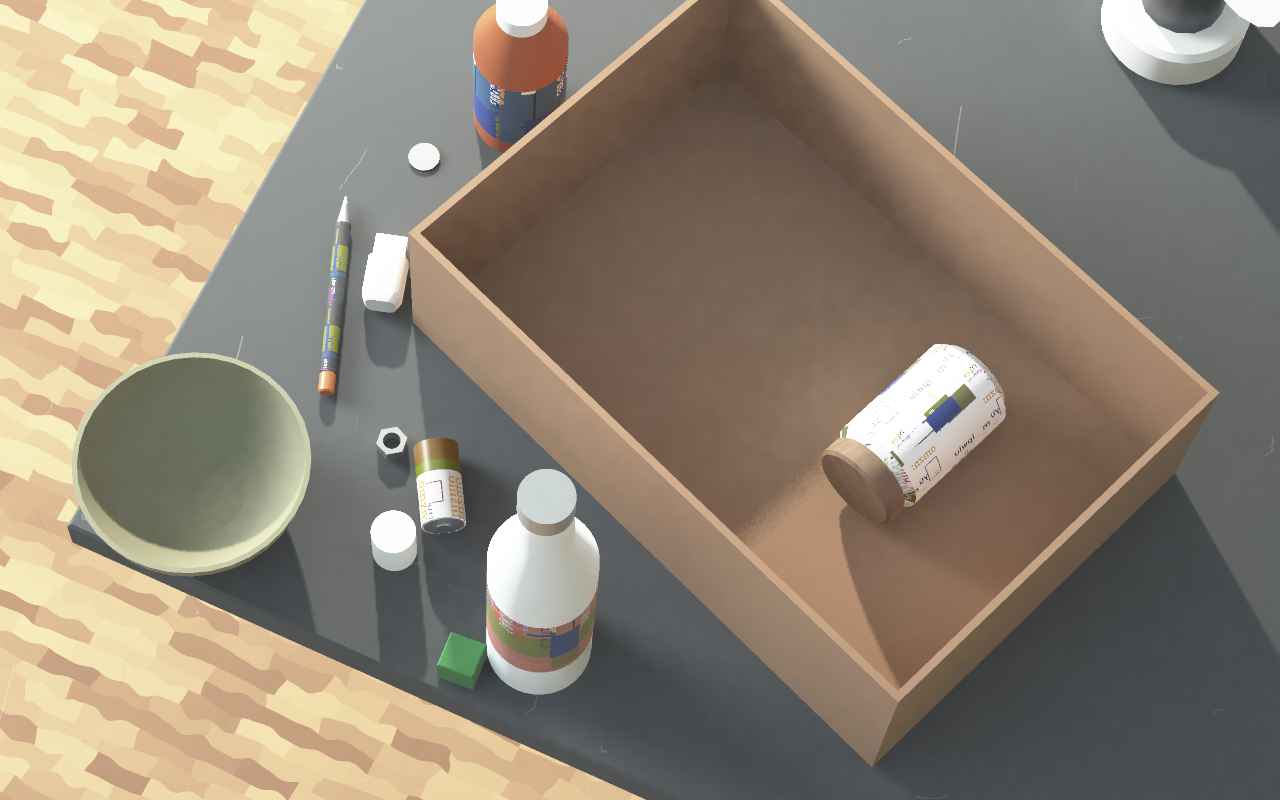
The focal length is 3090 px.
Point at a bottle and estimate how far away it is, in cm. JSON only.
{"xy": [541, 588], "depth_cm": 161.0}
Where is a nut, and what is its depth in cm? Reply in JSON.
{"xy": [391, 434], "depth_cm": 180.4}
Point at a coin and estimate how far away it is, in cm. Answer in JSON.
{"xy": [424, 157], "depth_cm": 188.1}
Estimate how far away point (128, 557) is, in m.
1.72
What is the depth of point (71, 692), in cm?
265.7
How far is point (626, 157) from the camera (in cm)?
188.6
